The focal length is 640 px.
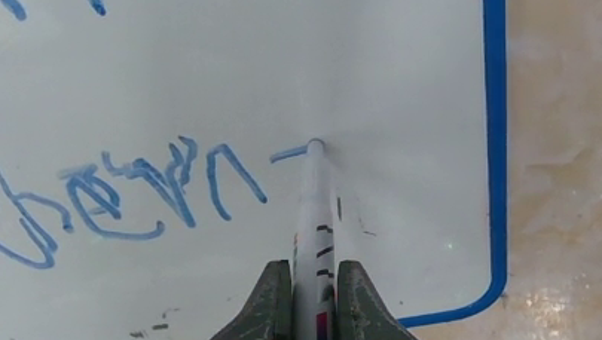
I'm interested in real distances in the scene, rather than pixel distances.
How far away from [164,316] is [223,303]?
2.4 cm

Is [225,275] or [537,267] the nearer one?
[225,275]

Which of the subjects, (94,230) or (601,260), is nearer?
(94,230)

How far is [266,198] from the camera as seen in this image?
20.4 centimetres

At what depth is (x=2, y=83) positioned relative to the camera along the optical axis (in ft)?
0.58

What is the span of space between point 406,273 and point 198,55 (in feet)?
0.35

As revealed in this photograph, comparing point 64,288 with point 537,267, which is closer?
point 64,288

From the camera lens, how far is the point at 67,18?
0.17 meters

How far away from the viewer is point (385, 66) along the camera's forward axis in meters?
0.17

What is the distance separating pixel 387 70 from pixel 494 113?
0.04 meters

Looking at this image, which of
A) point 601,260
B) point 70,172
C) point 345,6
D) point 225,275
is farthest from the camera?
point 601,260

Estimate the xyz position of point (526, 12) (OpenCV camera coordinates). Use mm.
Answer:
(100, -70, 280)

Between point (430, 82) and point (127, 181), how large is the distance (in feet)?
0.32

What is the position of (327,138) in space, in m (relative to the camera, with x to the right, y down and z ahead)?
(0.008, -0.009, 0.190)

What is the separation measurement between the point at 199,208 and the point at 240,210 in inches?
0.50

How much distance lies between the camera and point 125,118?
186 millimetres

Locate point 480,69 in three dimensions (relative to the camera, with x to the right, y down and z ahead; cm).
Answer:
(5.0, -2.8, 17.5)

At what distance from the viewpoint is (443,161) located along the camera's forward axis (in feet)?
0.64

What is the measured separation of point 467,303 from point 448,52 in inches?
4.17

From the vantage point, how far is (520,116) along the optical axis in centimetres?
27.3

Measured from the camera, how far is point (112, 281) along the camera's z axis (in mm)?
228

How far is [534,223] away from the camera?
26.5cm

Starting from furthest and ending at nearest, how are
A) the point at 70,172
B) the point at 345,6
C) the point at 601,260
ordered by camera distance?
the point at 601,260 > the point at 70,172 > the point at 345,6
